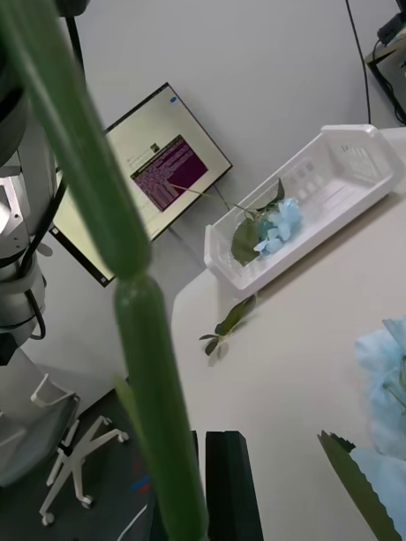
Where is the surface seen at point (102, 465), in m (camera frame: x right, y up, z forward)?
(-0.625, -1.218, 2.136)

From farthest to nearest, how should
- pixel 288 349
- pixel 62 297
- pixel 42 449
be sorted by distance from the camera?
pixel 62 297, pixel 42 449, pixel 288 349

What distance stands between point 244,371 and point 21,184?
40.5 centimetres

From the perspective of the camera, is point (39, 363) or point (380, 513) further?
point (39, 363)

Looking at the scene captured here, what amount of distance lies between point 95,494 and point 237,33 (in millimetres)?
2807

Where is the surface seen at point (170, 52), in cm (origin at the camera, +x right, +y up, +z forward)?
(-19.3, 131.1, 205.9)

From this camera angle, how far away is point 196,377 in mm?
616

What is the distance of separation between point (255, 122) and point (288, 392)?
2095mm

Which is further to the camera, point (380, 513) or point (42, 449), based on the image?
point (42, 449)

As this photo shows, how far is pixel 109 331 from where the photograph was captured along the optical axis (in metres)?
2.695

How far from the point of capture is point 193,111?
2.174 metres

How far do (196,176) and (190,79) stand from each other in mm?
609

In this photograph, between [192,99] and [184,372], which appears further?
[192,99]

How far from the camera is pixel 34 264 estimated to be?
32.4 cm

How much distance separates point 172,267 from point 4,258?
2.196m

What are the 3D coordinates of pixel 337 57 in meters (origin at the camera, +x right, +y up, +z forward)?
(0.810, 1.282, 2.081)

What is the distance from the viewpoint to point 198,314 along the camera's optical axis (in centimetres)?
83.1

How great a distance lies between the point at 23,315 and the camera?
360mm

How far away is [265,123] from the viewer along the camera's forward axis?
220.5cm

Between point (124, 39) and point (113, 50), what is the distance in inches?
3.54

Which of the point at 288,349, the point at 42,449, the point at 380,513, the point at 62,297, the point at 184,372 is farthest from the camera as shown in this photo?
the point at 62,297

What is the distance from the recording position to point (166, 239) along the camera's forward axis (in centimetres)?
239.0

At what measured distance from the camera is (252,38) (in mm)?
2039
